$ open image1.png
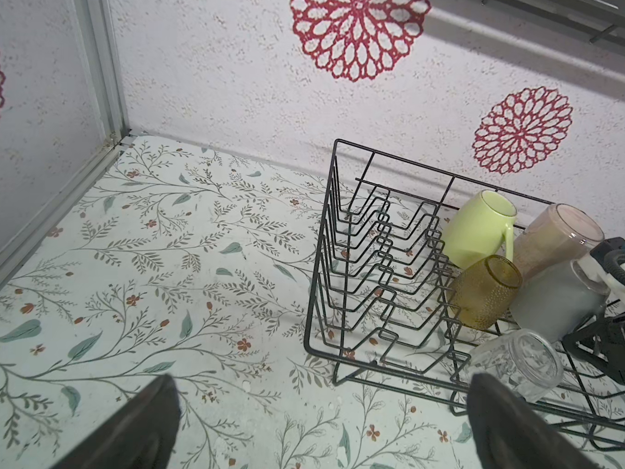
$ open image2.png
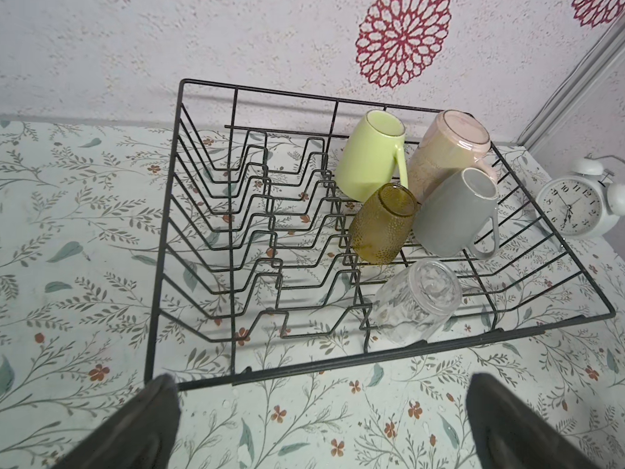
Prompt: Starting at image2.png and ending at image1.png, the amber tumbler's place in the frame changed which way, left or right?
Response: right

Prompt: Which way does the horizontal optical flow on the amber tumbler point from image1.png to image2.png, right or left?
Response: left

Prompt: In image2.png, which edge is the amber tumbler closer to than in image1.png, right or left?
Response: left

